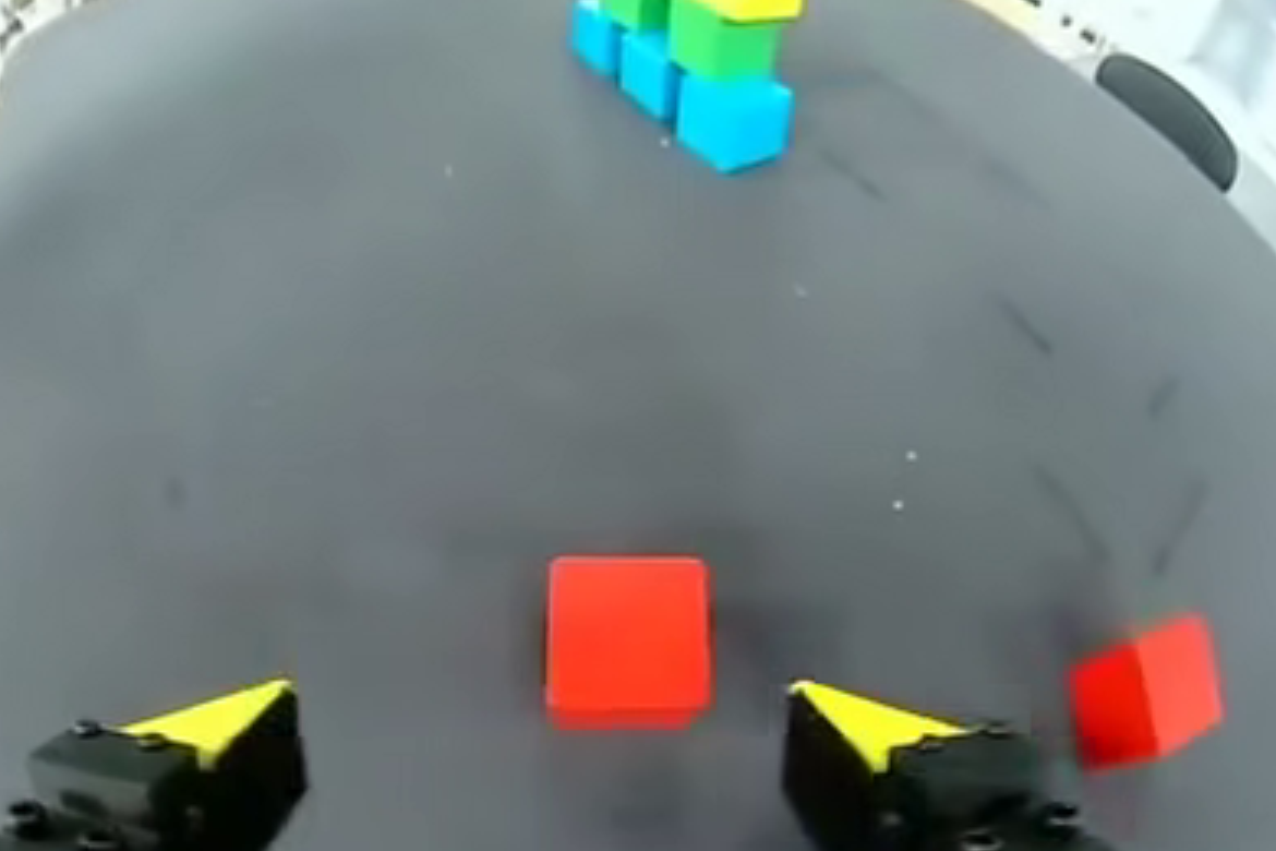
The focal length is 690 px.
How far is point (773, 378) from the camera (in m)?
0.190
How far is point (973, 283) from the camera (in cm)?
21.1
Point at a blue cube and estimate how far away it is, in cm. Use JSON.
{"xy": [731, 122], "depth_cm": 22.3}
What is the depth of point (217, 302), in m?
0.212
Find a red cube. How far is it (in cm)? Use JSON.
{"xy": [629, 639], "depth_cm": 12.4}
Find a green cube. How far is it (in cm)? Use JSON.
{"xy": [724, 50], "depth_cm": 20.7}
